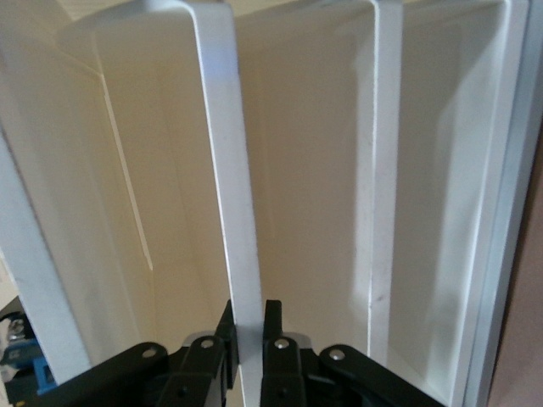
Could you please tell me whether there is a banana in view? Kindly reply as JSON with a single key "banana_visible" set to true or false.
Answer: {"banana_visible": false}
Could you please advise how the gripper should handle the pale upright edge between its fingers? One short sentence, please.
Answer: Grip the edge gently and evenly from both sides, and pull it slowly to avoid bending it.
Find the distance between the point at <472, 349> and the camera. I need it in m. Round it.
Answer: 0.21 metres
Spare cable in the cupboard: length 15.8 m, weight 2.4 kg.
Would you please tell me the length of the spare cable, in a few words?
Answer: 15.8 m
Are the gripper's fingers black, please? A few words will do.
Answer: Yes, they are black.
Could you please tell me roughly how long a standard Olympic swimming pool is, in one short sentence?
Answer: A standard Olympic swimming pool is 50 metres long.
